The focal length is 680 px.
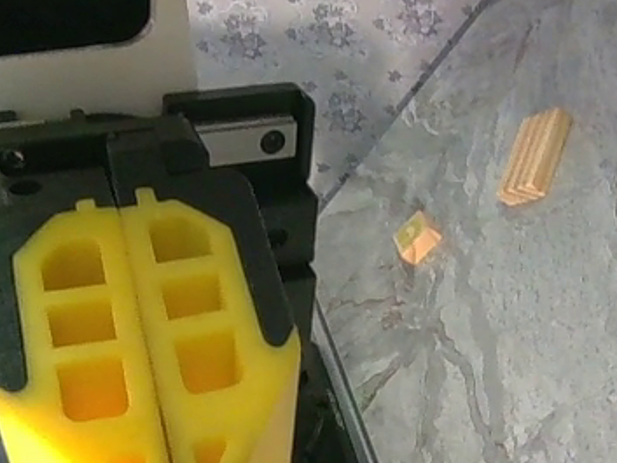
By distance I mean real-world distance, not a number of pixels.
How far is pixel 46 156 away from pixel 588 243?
329mm

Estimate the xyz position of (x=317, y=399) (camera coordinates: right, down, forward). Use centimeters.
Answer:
(0.6, 12.3, 49.8)

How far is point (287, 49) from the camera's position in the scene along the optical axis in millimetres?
698

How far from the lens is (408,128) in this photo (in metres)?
0.662

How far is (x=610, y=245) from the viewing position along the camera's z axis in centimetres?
37.8

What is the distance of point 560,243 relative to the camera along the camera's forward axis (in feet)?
1.343

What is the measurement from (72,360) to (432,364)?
36.0cm

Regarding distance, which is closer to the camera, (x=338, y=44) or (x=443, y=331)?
(x=443, y=331)

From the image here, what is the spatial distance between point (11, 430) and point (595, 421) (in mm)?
290

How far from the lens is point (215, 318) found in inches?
4.44

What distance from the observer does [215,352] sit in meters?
0.111

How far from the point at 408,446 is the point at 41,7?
1.169ft

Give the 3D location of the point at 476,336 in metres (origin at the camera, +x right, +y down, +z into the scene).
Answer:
(0.099, 0.064, 0.420)

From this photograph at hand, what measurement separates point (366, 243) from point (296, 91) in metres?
0.444

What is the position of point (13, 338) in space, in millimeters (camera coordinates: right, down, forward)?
(-47, 17, 103)

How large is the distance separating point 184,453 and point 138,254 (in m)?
0.037

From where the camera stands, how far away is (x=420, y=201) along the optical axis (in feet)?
1.858

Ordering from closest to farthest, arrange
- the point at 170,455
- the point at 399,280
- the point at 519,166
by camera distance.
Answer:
the point at 170,455, the point at 519,166, the point at 399,280

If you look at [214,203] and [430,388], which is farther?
[430,388]

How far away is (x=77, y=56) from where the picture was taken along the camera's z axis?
0.140 m

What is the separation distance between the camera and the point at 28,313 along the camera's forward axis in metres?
0.106

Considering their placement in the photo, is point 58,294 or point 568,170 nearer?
point 58,294

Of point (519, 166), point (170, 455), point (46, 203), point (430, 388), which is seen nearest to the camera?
point (170, 455)
